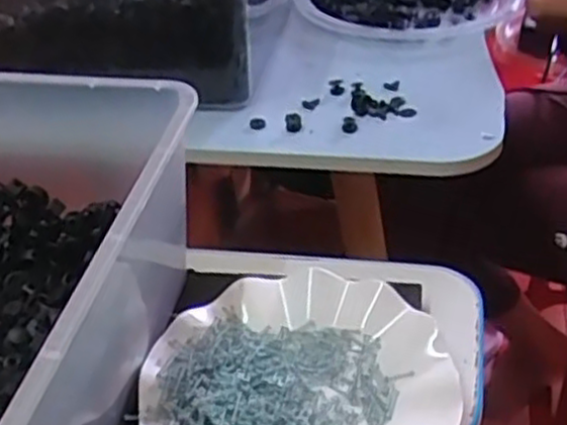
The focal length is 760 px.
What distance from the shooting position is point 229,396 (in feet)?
1.447

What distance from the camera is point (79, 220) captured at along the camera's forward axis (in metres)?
0.549

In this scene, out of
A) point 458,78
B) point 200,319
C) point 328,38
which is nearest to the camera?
point 200,319

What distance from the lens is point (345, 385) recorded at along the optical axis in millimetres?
467

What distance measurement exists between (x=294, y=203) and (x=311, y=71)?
25.08 inches

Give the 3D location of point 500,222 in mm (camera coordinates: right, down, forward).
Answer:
(244, 11, 838)

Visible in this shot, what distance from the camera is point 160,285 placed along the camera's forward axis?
21.42 inches

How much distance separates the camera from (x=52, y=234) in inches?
21.87

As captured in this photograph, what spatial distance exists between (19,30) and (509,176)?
512mm

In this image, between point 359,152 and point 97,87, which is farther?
point 359,152

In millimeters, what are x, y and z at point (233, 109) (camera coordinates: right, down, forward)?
(-41, -86, 651)

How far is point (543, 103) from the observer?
865 mm

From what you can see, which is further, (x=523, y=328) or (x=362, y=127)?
(x=523, y=328)

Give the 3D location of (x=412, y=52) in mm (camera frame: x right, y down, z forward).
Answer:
(122, -150, 719)

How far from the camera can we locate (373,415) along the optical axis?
0.446 metres

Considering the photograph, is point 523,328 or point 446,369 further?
point 523,328

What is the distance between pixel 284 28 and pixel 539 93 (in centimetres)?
31.8

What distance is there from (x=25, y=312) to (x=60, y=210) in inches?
3.23

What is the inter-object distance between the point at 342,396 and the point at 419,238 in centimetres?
43.6

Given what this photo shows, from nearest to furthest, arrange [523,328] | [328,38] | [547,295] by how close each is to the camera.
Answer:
[328,38] → [523,328] → [547,295]

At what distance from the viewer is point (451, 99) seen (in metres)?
0.633

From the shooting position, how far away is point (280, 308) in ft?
1.664

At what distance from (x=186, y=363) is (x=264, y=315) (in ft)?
0.220
